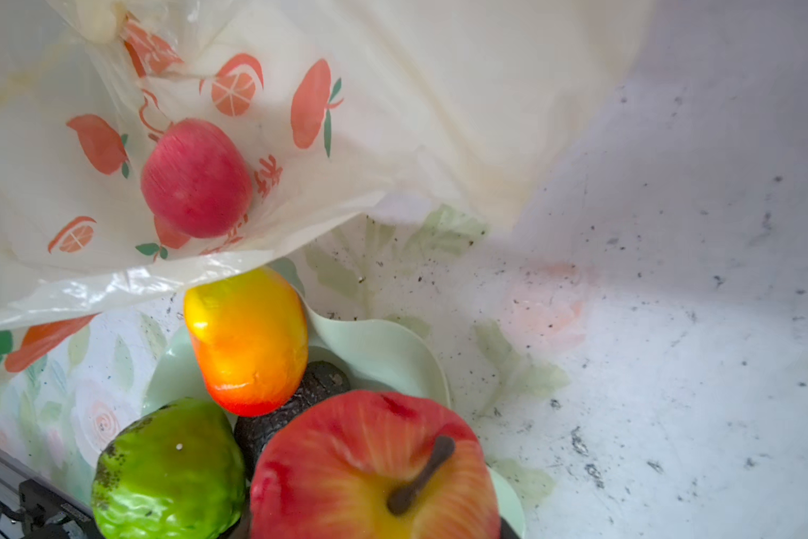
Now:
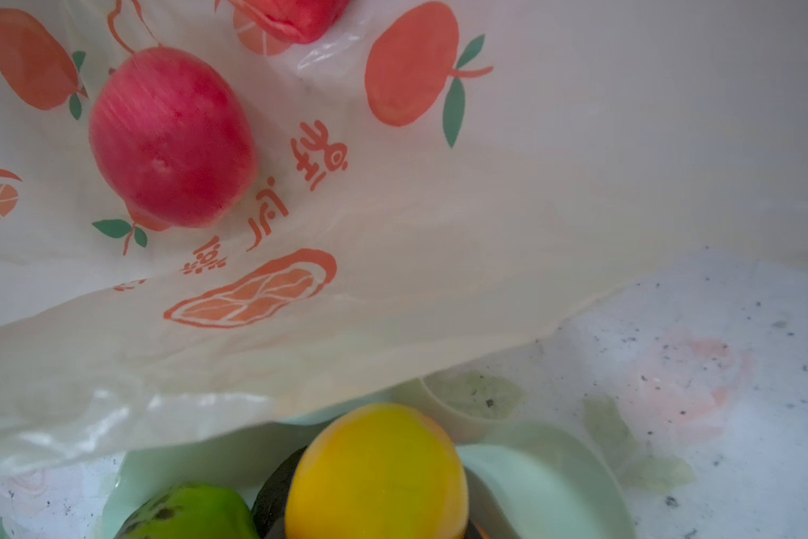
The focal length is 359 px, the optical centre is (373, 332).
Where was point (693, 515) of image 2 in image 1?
[574, 413]
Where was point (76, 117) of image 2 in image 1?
[125, 176]
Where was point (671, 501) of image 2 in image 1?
[554, 403]
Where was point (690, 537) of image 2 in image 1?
[575, 433]
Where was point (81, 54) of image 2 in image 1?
[126, 136]
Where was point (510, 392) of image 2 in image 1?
[420, 328]
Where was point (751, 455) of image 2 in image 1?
[611, 355]
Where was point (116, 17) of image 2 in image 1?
[144, 109]
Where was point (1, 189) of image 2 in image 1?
[84, 229]
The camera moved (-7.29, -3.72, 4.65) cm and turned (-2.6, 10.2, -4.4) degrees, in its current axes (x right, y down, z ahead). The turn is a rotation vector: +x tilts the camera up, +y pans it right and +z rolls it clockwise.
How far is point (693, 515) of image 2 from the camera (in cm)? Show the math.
Same point in image 1: (574, 413)
Lens distortion: small, but non-square pixels can throw off triangulation
Estimated depth ≈ 15.6 cm
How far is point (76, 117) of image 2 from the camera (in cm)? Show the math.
Same point in image 1: (125, 176)
Lens distortion: small, but non-square pixels can throw off triangulation
Estimated depth ≈ 19.6 cm
